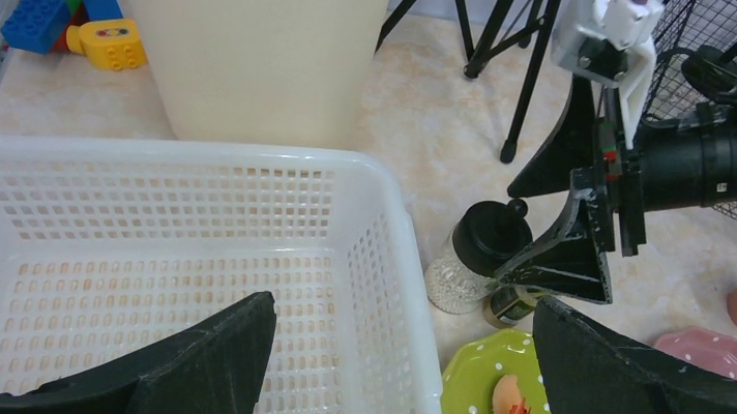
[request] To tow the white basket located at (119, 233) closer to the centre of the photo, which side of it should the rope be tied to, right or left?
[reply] right
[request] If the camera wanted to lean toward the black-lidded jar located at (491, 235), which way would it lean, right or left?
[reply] right
